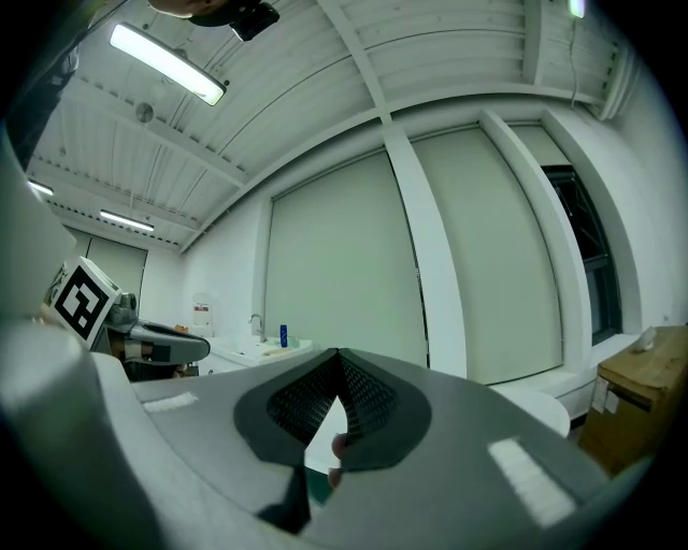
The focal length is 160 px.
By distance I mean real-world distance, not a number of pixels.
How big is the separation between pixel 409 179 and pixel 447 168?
0.39 meters

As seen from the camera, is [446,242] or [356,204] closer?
[446,242]

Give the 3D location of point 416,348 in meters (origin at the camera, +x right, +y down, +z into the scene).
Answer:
(0.474, 0.496, 0.947)

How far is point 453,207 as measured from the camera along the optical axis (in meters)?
0.97

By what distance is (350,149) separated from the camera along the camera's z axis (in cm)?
131.3

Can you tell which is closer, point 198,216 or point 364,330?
point 364,330

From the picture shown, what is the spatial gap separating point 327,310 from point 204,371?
1.21 meters

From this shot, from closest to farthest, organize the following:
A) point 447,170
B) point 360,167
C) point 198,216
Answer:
point 447,170 < point 360,167 < point 198,216

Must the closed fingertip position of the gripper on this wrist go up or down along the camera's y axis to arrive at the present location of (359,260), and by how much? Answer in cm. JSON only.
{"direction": "up", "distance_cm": 14.3}

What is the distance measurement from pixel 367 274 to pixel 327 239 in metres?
0.48

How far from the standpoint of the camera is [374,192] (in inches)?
49.69

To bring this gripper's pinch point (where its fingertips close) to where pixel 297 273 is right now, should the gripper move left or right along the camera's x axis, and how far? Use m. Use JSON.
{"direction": "left", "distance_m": 0.420}

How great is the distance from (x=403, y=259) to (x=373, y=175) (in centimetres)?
80.6

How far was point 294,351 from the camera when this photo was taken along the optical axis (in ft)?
3.17

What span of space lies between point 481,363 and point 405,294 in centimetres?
69.5

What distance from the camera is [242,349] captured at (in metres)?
1.05

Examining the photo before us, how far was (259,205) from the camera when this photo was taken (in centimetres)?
169.7

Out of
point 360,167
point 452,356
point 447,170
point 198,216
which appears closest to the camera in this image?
point 452,356

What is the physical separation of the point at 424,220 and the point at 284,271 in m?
1.29

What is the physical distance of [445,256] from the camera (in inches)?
33.16

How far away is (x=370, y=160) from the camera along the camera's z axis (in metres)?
1.33

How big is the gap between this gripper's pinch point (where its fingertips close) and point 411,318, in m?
1.03

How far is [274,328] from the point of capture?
149.2 cm

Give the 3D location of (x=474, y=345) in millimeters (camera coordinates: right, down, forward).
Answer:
(842, 470, 825)

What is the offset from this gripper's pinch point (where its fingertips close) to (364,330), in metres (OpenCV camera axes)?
(0.160, 0.362, 1.011)

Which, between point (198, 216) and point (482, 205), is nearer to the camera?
point (482, 205)

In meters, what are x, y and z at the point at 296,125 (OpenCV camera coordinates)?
(-0.472, -1.470, 1.259)
